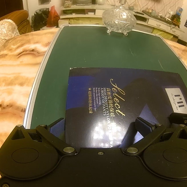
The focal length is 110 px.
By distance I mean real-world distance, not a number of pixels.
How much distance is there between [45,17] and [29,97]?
70.75 inches

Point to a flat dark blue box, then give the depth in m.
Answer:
[121, 103], 0.155 m

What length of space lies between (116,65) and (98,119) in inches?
7.95

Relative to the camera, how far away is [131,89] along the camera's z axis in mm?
171

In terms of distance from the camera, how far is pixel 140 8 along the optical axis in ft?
4.693

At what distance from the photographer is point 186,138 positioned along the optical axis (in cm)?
6.0

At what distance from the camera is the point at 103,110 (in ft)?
0.486

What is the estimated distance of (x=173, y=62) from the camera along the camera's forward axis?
0.351m

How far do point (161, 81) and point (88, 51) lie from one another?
0.786 feet

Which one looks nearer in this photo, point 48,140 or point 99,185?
point 99,185

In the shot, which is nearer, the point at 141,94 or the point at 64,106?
the point at 141,94

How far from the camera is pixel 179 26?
4.796 ft

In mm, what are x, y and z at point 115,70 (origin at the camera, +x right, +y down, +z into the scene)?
(40, -43, 194)

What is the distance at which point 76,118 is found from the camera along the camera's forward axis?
140mm

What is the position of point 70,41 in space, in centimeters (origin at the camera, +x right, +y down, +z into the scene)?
(-8.9, -19.1, 36.2)

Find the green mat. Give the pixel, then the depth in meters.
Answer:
(98, 50), 0.335 meters

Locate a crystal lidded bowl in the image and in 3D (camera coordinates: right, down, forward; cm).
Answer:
[118,20], at (9.7, -29.1, 34.7)

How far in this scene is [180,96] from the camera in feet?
0.553

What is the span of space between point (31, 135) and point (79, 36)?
15.88 inches

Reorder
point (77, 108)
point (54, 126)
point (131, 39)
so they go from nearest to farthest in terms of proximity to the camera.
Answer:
point (54, 126)
point (77, 108)
point (131, 39)
